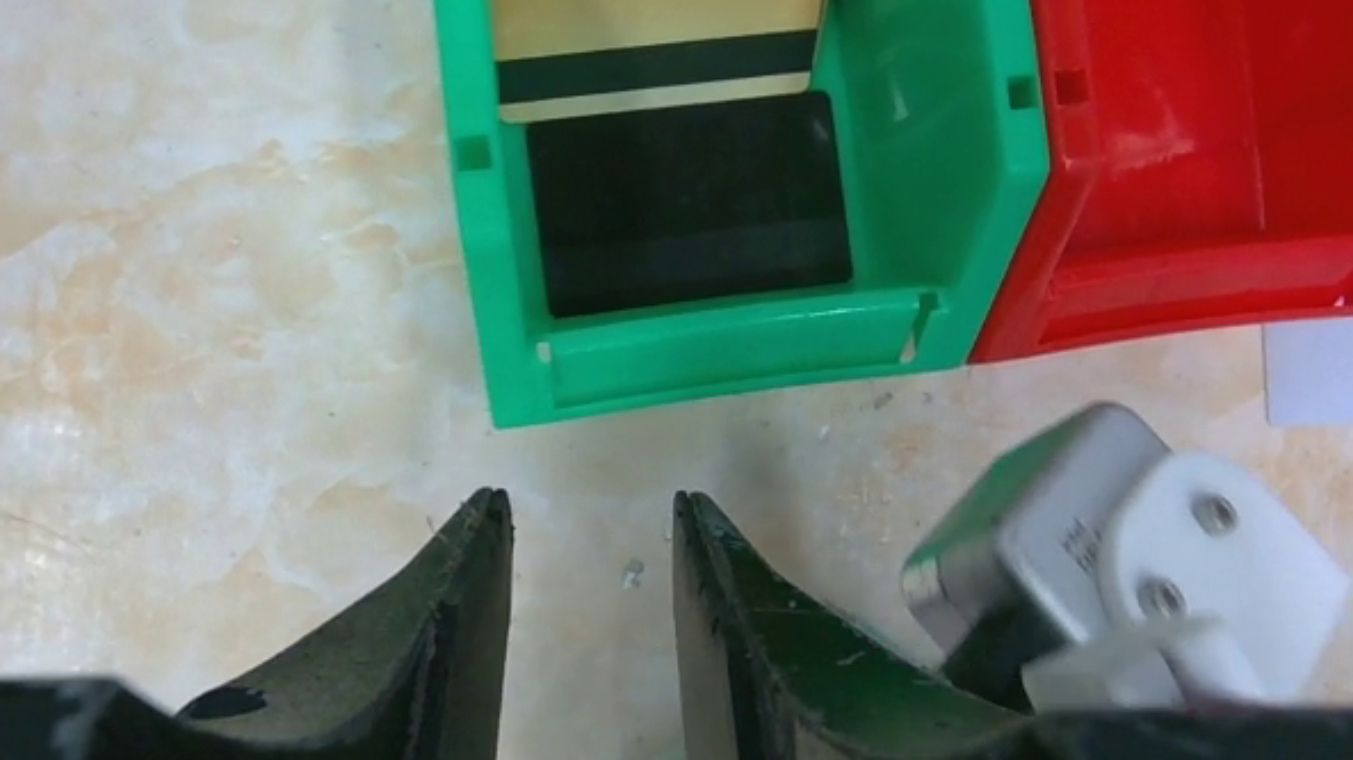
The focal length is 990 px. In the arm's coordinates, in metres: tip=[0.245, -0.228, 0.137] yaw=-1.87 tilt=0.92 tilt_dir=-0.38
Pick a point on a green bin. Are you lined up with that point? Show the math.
Green bin: at (925, 62)
Spot straight below the gripper: (542, 480)
Gap right in the image ≈ 0.084 m
Gap up in the image ≈ 0.098 m
Image right, in the arm's axes = (cos(yaw), sin(yaw)) = (cos(-1.87), sin(-1.87)) = (-0.295, -0.956)
Image up, in the arm's axes = (-sin(yaw), cos(yaw)) = (0.956, -0.295)
Move = gap right × image right + gap up × image up = 0.084 × (-0.295, -0.956) + 0.098 × (0.956, -0.295) = (0.069, -0.109) m
New position = tip + move = (0.245, -0.228) + (0.069, -0.109) = (0.314, -0.337) m
Length of the move = √(0.069² + (-0.109)²) = 0.129 m
Lined up (within 0.02 m)? 0.129 ≥ 0.02, so no
